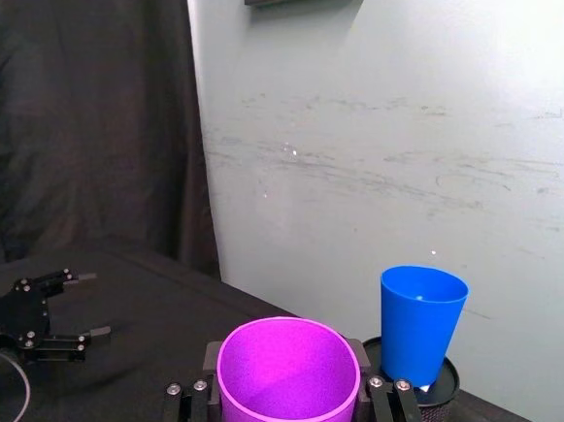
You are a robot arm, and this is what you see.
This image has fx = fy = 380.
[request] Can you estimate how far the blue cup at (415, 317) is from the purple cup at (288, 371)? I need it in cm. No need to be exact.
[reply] The blue cup at (415, 317) lies at a distance from the purple cup at (288, 371) of about 14 cm.
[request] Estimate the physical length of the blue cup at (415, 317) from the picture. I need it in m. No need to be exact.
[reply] From one end to the other, the blue cup at (415, 317) is roughly 0.10 m.
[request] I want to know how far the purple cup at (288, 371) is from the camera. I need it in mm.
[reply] The estimated depth of the purple cup at (288, 371) from the camera is 168 mm.
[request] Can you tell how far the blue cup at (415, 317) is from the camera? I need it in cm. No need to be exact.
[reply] Measured from the camera, the blue cup at (415, 317) is 27 cm away.
